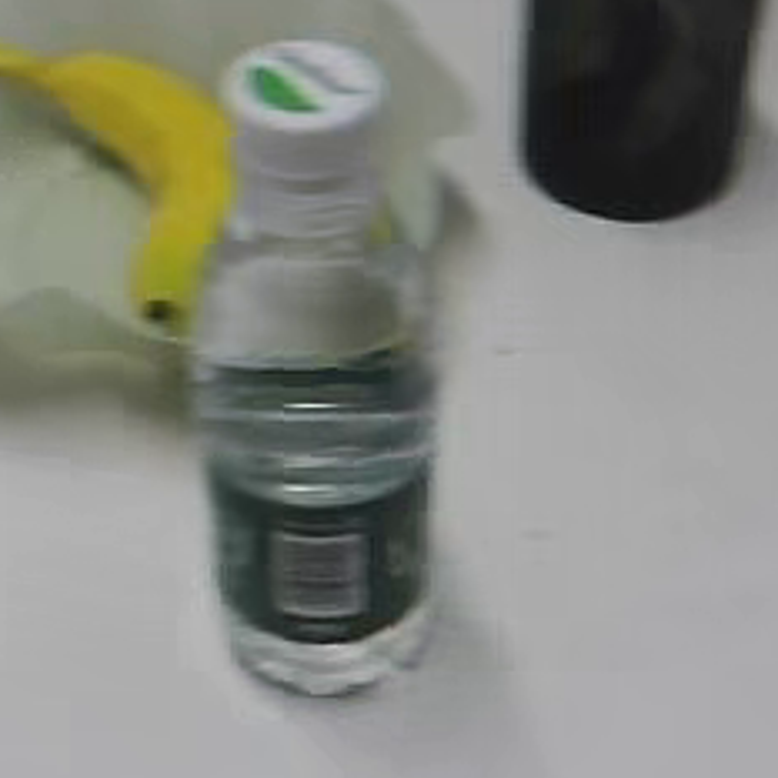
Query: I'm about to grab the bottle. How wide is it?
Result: Roughly 5.1 cm.
